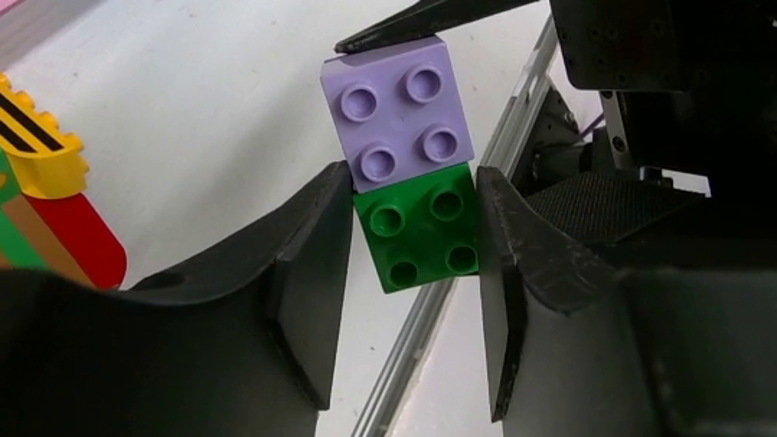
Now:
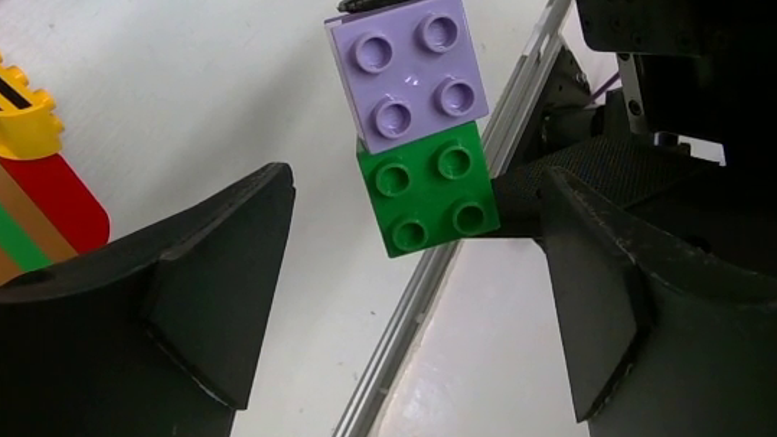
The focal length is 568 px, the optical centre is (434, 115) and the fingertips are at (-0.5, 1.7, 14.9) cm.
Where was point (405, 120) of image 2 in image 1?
[389, 165]
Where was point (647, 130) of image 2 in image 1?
[632, 165]
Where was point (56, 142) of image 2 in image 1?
[82, 181]
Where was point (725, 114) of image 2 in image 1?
[708, 148]
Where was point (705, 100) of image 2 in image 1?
[688, 134]
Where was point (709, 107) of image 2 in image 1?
[692, 141]
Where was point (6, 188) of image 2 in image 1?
[34, 225]
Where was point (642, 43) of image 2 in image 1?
[624, 81]
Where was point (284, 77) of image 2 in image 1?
[288, 118]
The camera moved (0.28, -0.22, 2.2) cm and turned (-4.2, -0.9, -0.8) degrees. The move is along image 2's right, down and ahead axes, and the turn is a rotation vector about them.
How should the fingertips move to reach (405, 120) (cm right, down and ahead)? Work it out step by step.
Match in image 1: (389, 165)
Lens distortion: too large to triangulate
Estimated depth ≈ 14.0 cm
Right of the camera = (x − centre x) × depth ÷ focal length = (405 − 434) × 14.0 ÷ 568 = -0.7 cm
Down from the camera = (y − centre y) × depth ÷ focal length = (120 − 115) × 14.0 ÷ 568 = 0.1 cm
Offset = (right, down, depth) − fingertips = (-0.7, 0.1, 14.0) − (-0.5, 1.7, 14.9) = (-0.2, -1.6, -0.9) cm
Between the fingers? maybe
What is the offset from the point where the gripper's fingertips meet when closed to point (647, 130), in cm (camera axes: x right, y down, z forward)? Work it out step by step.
Match in image 1: (632, 165)
Lens distortion: small
Corrected for the turn = (632, 165) rotated by (4.2, 0.9, 0.8) degrees = (641, 126)
Shift in x = 641 − 647 = -6 px, too small to triangulate
Estimated depth ≈ 19.1 cm
Right of the camera = (x − centre x) × depth ÷ focal length = (647 − 434) × 19.1 ÷ 568 = 7.2 cm
Down from the camera = (y − centre y) × depth ÷ focal length = (130 − 115) × 19.1 ÷ 568 = 0.5 cm
Offset = (right, down, depth) − fingertips = (7.2, 0.5, 19.1) − (-0.5, 1.7, 14.9) = (7.7, -1.2, 4.2) cm
Between the fingers? no
